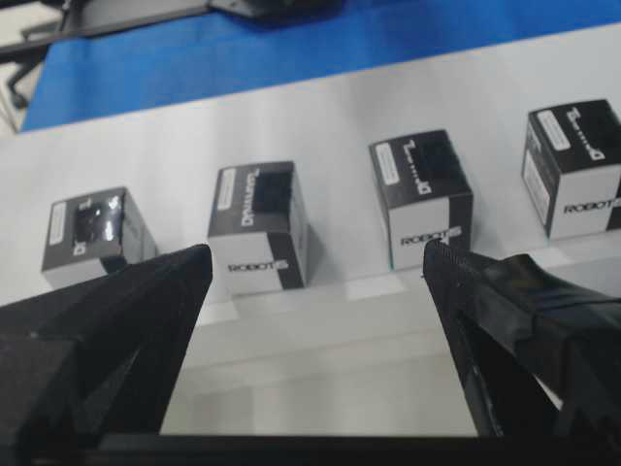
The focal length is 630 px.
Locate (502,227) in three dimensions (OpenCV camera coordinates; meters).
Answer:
(0.121, -0.009, 0.389)

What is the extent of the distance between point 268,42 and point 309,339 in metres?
0.449

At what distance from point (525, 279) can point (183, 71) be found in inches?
26.19

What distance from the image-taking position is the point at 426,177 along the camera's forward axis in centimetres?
35.1

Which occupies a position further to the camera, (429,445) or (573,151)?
(573,151)

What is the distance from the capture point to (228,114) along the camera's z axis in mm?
515

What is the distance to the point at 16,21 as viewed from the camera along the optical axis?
95.41 inches

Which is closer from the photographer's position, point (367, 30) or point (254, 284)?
point (254, 284)

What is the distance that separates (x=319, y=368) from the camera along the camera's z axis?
1.400ft

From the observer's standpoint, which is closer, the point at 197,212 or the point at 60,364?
the point at 60,364

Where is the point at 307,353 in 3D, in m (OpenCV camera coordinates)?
(0.000, 0.073, 0.413)

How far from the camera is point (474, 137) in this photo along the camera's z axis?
1.477ft

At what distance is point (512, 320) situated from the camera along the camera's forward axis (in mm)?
103

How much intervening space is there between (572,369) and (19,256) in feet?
1.401

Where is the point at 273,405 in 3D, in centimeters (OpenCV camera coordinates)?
(-2.2, 10.9, 42.1)

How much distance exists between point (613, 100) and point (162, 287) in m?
0.431

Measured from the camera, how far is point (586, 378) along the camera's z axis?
3.28 inches

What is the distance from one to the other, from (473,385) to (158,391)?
0.066 metres

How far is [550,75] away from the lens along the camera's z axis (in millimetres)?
484

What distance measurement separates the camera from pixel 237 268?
36.6 centimetres

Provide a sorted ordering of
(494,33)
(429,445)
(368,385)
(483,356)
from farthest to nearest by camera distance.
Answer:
(494,33) → (368,385) → (483,356) → (429,445)

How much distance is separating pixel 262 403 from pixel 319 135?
202mm

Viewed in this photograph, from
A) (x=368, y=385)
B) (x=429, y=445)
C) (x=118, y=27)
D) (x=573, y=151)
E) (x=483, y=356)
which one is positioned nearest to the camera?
(x=429, y=445)
